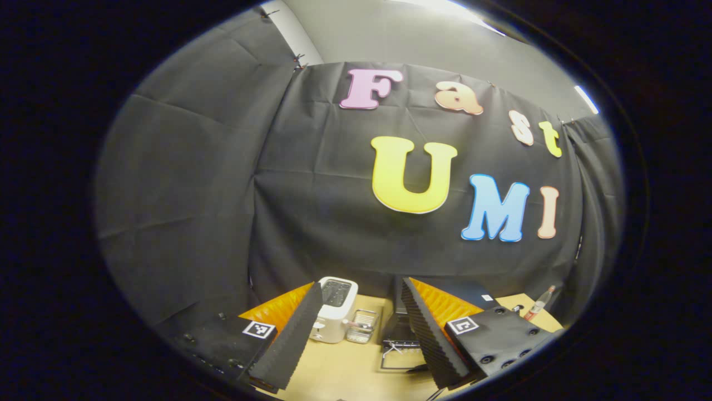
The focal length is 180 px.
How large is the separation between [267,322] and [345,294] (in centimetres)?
43.6

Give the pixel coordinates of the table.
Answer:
[345,373]

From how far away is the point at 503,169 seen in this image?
589 mm

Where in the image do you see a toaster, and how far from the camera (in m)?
[336,308], 0.378 m

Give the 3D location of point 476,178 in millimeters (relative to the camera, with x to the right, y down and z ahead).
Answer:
(496, -120, 610)

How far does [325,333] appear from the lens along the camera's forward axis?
351 millimetres

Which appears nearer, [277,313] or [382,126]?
[277,313]

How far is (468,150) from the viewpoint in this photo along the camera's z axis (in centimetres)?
62.3

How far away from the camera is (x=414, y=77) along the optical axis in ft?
2.160

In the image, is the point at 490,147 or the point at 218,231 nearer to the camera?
the point at 218,231

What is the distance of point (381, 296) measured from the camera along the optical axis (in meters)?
0.696

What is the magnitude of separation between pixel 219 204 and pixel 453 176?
89.7cm

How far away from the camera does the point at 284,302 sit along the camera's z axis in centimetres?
10.1

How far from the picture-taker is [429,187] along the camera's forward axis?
64.4cm

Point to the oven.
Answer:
(400,323)

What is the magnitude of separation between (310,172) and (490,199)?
0.777 meters

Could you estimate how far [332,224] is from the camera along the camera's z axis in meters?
0.707

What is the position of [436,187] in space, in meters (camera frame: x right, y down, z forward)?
(0.308, -0.071, 0.637)

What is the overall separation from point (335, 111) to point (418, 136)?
15.76 inches

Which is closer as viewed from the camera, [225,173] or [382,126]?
[225,173]
